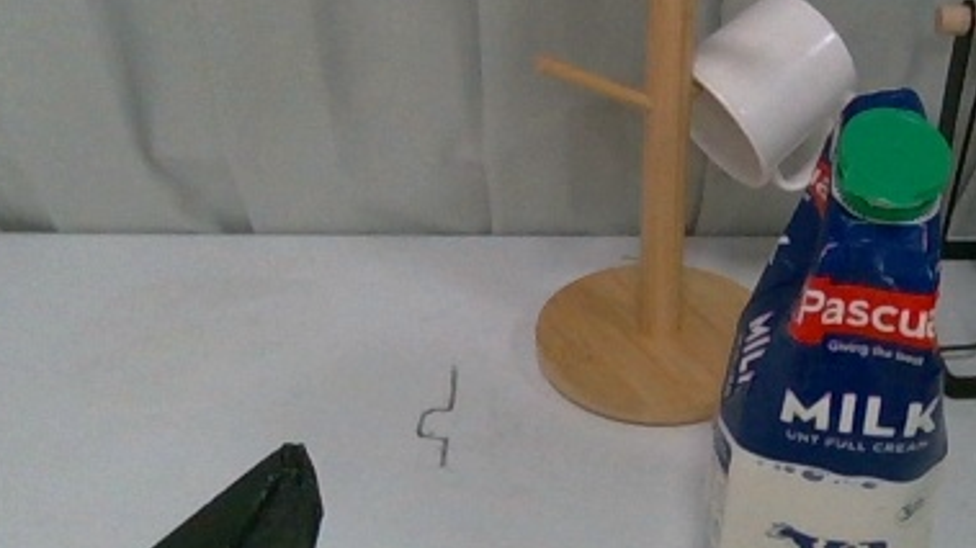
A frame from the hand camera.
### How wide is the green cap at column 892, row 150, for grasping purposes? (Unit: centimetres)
About 3.0 centimetres across.

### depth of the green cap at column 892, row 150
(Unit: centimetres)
I'd say 27.6 centimetres.

